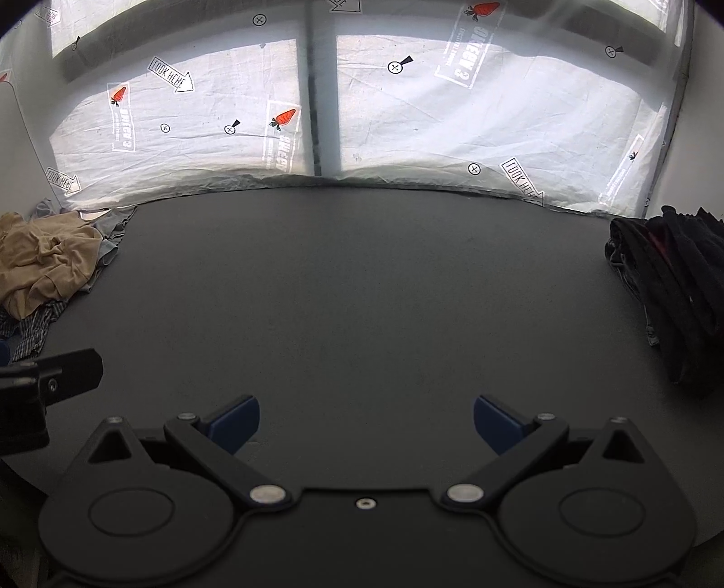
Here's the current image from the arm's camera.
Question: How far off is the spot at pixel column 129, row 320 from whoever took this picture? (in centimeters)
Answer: About 46.4 cm from the camera.

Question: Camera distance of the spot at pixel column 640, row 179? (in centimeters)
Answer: It's roughly 60.1 cm from the lens.

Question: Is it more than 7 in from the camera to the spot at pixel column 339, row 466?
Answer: yes

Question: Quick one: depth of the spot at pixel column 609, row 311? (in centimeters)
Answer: Looks like 48.3 cm.

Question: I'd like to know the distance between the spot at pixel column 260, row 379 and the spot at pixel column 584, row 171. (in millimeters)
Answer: I'd say 817 mm.

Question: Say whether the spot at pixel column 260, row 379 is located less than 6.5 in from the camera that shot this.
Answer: no

